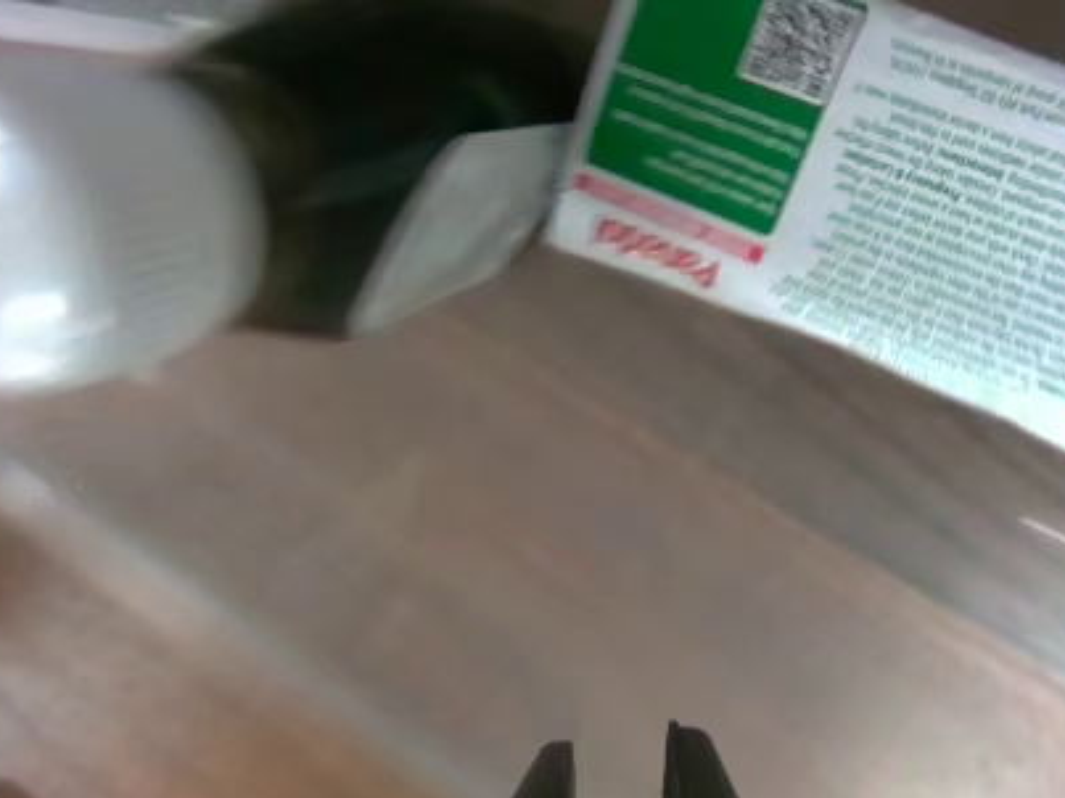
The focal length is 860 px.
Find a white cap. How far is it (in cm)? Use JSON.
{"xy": [40, 183], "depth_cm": 8.1}
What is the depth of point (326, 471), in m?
0.222
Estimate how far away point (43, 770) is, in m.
0.314
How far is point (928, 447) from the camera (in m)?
0.171
